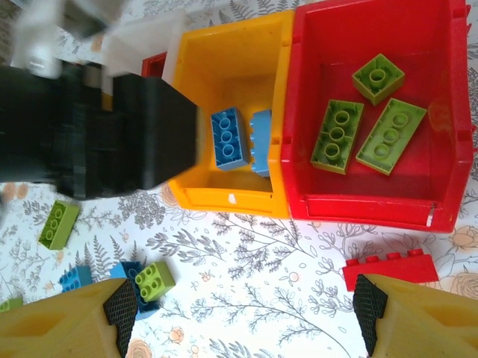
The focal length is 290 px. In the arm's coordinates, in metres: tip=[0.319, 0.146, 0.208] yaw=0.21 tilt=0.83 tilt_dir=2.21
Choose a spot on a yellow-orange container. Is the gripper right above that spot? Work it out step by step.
Yellow-orange container: at (233, 65)
Going straight down, the gripper lands at: (333, 275)
Gap right in the picture ≈ -0.077 m
Gap up in the picture ≈ 0.224 m
Picture right, in the arm's axes = (cos(yaw), sin(yaw)) = (cos(0.21), sin(0.21)) = (0.978, 0.208)
Picture up, in the arm's axes = (-sin(yaw), cos(yaw)) = (-0.208, 0.978)
Move = gap right * picture right + gap up * picture up = -0.077 * (0.978, 0.208) + 0.224 * (-0.208, 0.978) = (-0.122, 0.203) m
Target = tip + move = (0.319, 0.146) + (-0.122, 0.203) = (0.197, 0.349) m
Distance to move = sqrt((-0.122)^2 + 0.203^2) = 0.237 m
Lined up (within 0.02 m)? 0.237 >= 0.02, so no
